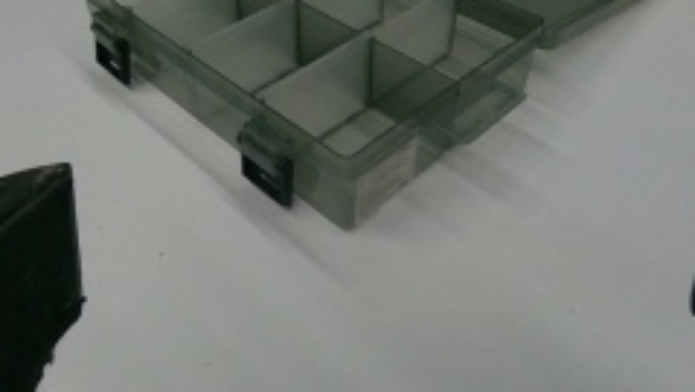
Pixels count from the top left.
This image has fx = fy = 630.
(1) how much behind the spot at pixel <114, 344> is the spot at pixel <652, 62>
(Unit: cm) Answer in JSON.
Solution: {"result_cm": 10.5}
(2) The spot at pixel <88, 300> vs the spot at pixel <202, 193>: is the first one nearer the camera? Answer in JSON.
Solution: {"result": true}
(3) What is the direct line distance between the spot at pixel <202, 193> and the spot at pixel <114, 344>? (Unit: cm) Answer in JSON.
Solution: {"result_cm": 7.2}
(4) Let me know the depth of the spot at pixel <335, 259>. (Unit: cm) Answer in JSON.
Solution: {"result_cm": 23.8}
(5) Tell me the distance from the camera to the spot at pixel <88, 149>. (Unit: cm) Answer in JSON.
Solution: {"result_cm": 28.0}
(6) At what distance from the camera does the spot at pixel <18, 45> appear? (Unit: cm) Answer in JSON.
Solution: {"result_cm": 33.9}
